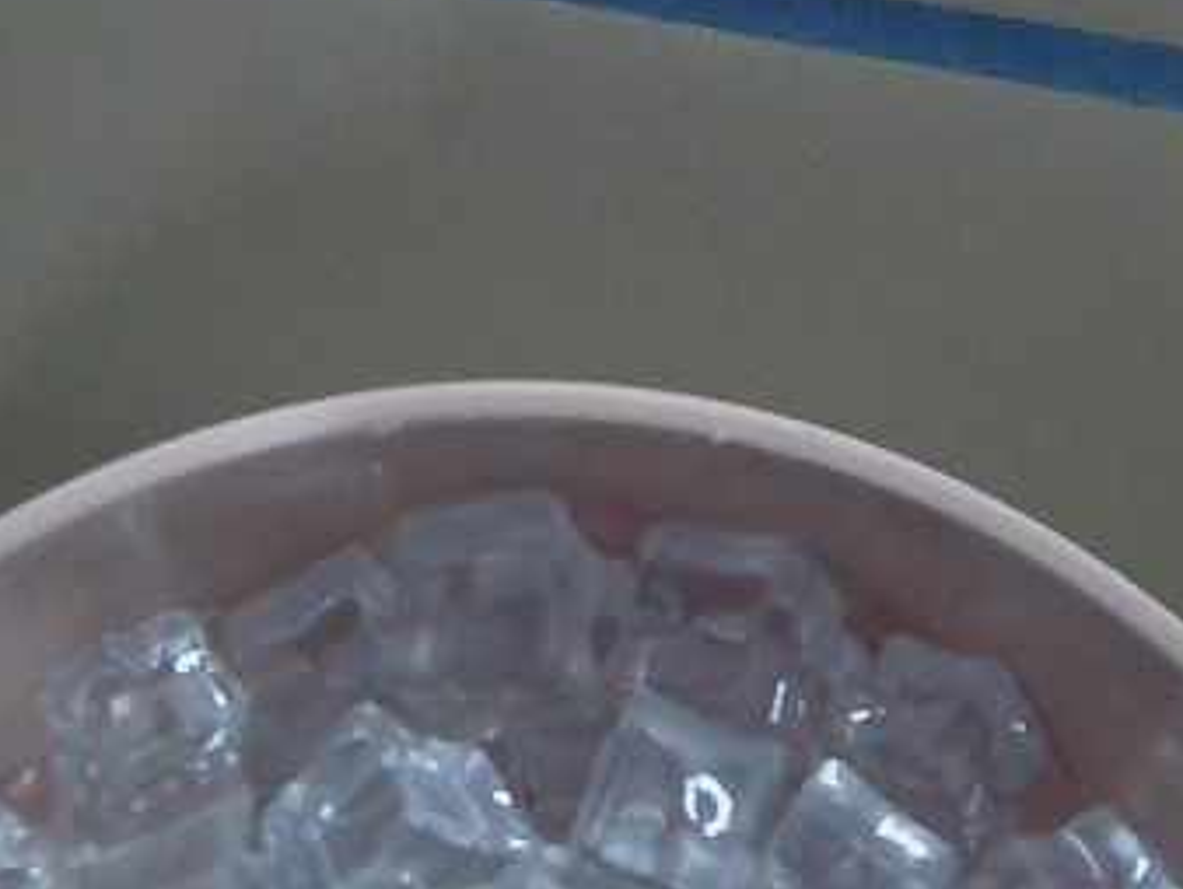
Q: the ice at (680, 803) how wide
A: The real width of the ice at (680, 803) is roughly 2 cm.
